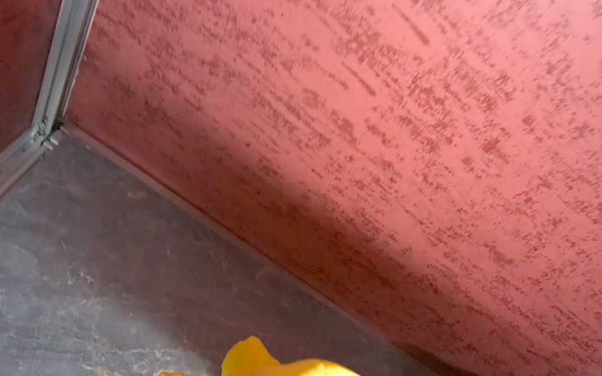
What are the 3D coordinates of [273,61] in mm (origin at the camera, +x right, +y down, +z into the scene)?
(-42, -165, 550)

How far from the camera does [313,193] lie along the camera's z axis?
0.684 meters

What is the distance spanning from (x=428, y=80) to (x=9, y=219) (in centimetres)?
60.2

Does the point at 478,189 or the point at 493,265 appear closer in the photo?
the point at 478,189

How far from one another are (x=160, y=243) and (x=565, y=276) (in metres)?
0.701

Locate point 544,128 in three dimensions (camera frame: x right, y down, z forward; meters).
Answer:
(0.316, -0.071, 0.544)

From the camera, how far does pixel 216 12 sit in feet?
1.713

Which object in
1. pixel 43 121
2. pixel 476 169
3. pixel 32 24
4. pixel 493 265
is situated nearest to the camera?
pixel 32 24

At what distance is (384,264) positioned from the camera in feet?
2.500

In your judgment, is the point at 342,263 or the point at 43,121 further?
the point at 342,263

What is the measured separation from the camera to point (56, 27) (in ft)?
1.742

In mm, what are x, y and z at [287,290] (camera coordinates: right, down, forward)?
(-32, 197, 774)

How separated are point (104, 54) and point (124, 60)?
3.5cm

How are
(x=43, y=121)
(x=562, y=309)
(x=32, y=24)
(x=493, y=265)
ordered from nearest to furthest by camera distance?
(x=32, y=24) < (x=43, y=121) < (x=493, y=265) < (x=562, y=309)

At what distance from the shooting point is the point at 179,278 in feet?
2.068

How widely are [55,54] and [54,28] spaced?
1.67 inches

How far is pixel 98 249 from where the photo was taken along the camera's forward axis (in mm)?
568

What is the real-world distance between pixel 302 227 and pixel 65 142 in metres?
0.443

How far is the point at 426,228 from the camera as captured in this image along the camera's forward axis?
68.4 cm

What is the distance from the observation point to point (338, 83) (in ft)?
1.811

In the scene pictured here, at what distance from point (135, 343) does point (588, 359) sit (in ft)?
2.944

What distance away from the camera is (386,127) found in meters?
0.582

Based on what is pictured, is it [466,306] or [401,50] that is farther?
[466,306]
